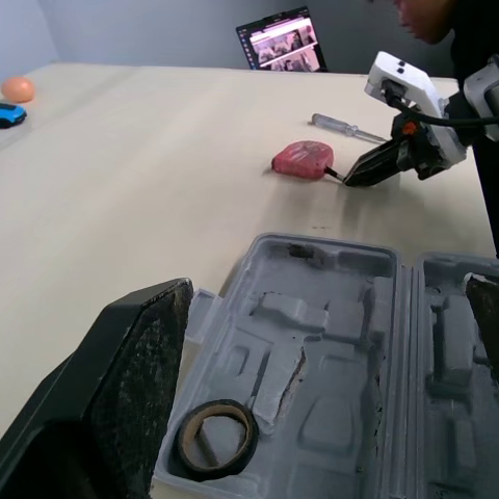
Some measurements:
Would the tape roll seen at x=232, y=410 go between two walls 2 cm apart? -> No.
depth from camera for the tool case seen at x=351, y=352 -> Roughly 26.0 cm from the viewpoint.
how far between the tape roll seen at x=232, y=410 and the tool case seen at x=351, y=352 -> approx 8.2 cm
